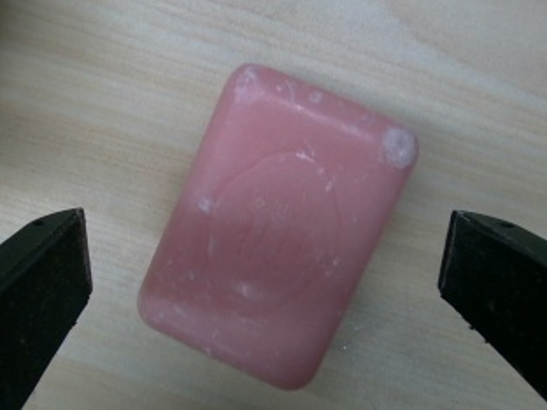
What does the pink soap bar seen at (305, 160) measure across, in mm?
50 mm
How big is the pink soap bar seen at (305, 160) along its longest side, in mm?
74 mm
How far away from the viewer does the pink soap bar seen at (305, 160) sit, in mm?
95 mm
